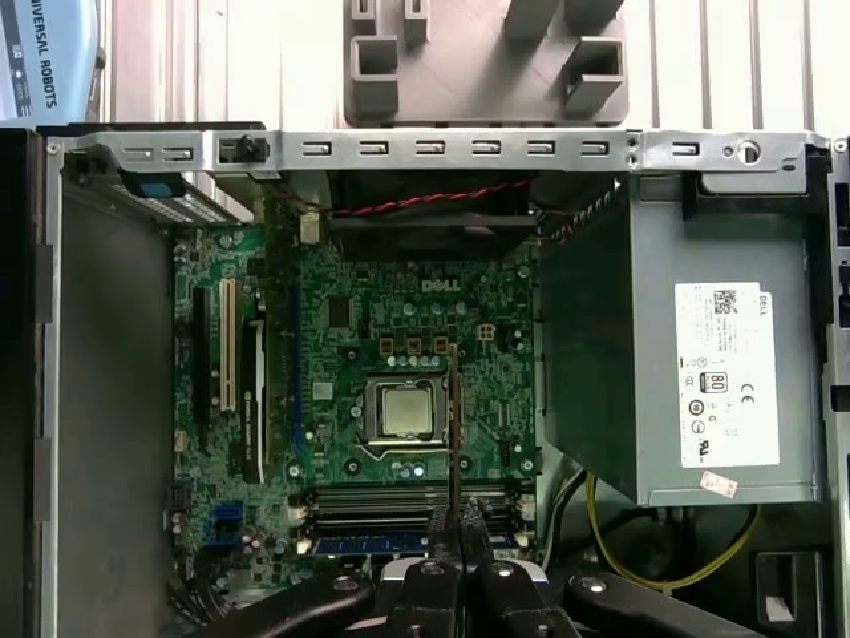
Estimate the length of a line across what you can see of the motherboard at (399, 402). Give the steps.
True span ≈ 24.3 cm
Opposite edges: (174, 402), (533, 402)
Apparent span = 533 - 174 = 359 px
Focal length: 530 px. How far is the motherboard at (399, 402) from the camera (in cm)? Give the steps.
Depth = focal length × true span / apparent span = 530 × 24.3 / 359 = 35.9 cm
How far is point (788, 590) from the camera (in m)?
0.225
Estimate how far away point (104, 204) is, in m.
0.280
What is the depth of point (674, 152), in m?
0.212
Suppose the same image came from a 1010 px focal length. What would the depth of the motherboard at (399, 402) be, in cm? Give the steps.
Depth = focal length × true span / apparent span = 1010 × 24.3 / 359 = 68.4 cm
